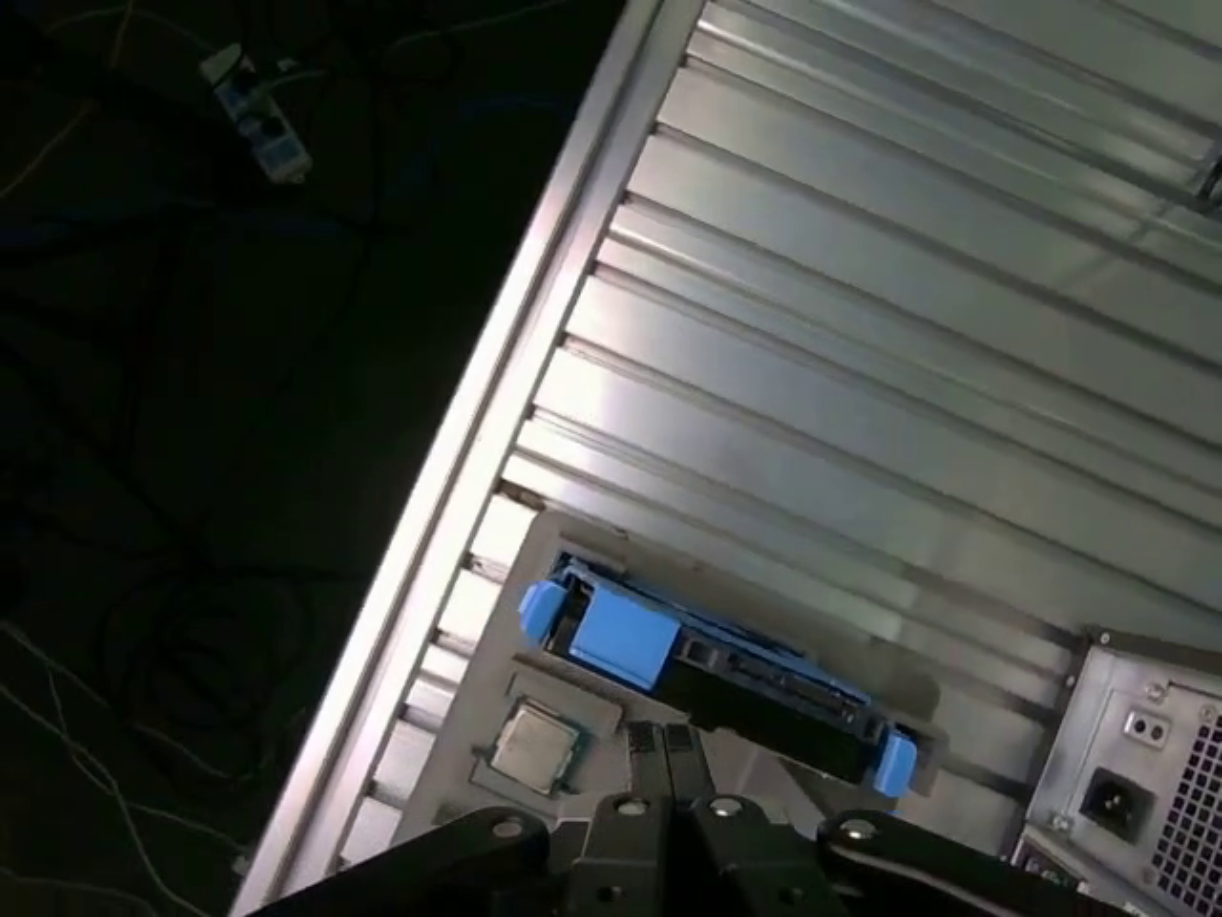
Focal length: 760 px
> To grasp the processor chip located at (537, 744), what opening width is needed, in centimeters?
Approx. 3.4 cm
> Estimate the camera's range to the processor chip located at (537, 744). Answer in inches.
Approx. 13.7 in
